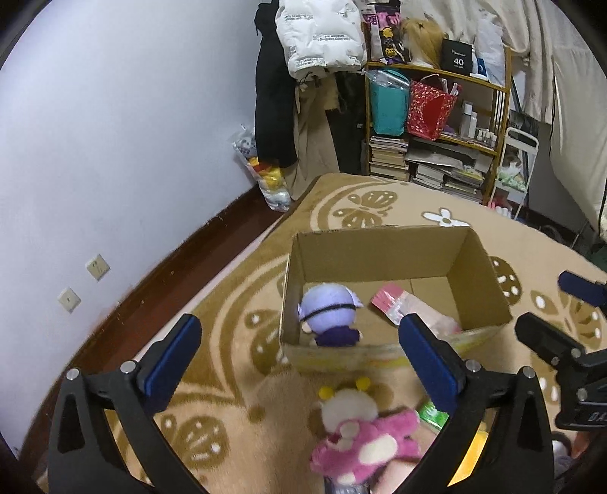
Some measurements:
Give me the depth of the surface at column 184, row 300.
1.015 meters.

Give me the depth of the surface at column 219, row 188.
1.201 meters.

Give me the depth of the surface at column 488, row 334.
0.186 meters.

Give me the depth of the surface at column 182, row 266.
1.153 meters.

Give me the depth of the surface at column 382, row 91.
0.836 meters.

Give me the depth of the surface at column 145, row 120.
0.721 meters.

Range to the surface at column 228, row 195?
1.284 meters.

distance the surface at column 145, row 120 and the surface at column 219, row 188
0.566 meters.

